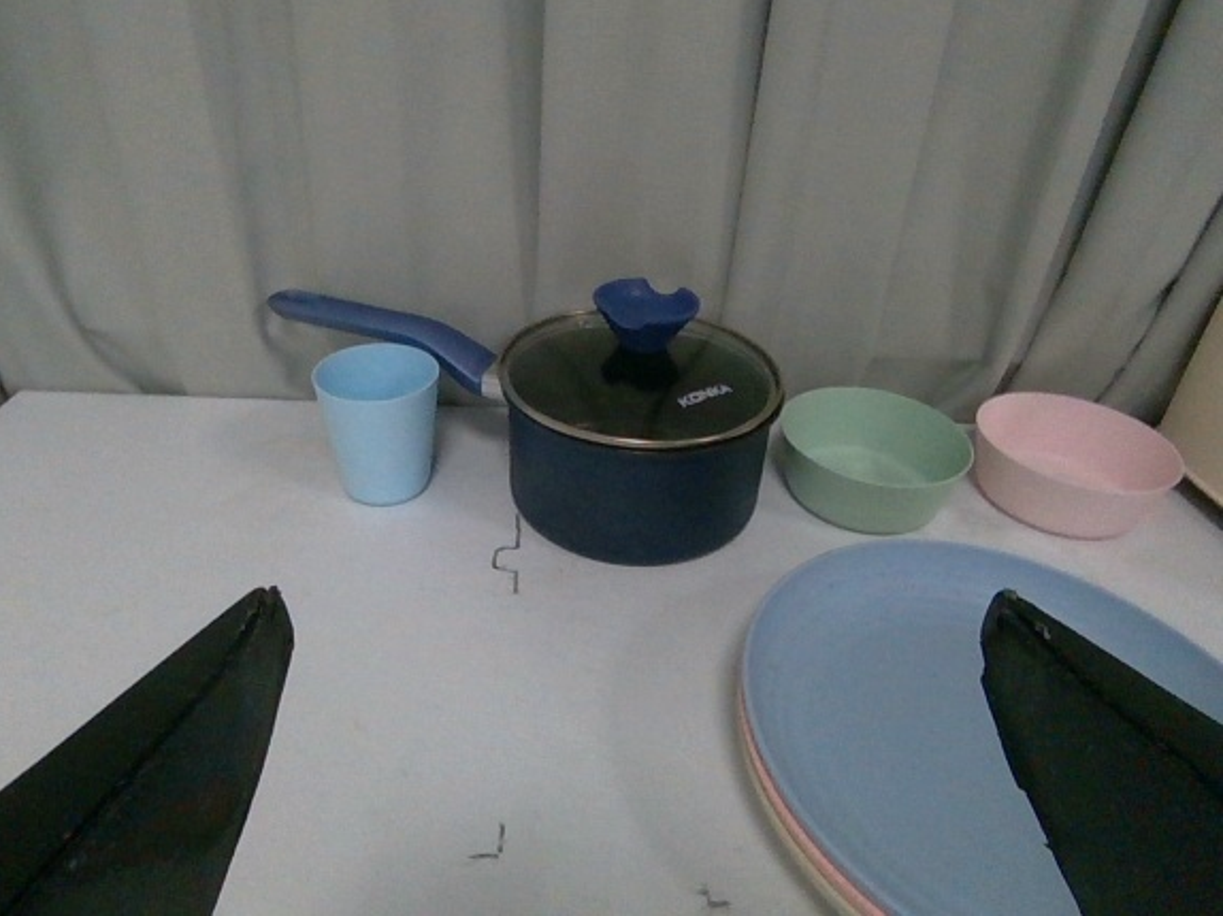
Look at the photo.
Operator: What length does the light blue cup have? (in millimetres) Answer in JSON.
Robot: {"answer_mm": 102}
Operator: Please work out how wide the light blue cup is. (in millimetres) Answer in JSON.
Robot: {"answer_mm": 64}
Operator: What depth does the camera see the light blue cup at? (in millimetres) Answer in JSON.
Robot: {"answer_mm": 515}
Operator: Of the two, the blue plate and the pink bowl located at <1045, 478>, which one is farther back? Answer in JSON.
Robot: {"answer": "pink bowl"}
